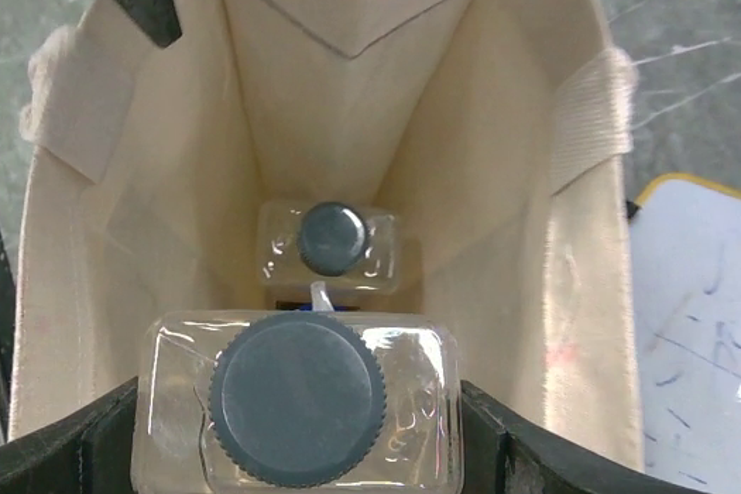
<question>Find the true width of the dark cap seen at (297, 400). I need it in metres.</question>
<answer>About 0.035 m</answer>
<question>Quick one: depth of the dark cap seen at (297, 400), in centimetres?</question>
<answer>About 10.9 cm</answer>
